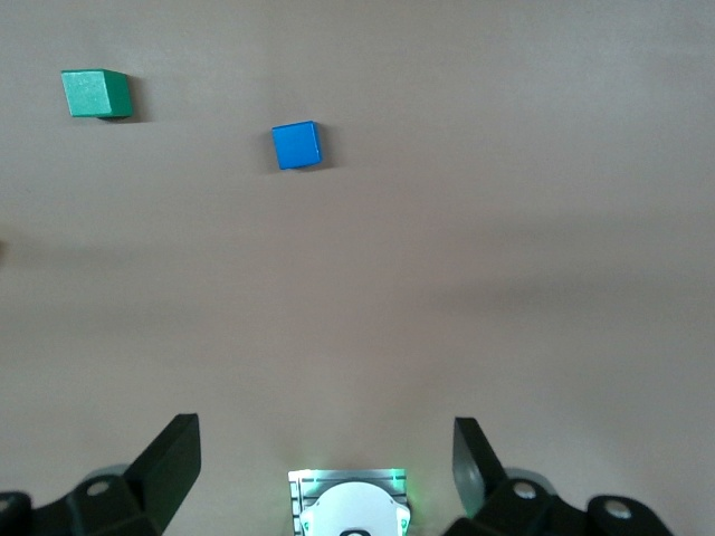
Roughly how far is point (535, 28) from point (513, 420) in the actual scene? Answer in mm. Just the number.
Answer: 570
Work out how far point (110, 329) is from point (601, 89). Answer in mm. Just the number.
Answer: 757
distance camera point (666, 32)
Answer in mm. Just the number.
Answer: 524
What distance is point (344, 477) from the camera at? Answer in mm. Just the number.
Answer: 737
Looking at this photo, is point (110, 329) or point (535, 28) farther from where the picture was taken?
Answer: point (110, 329)
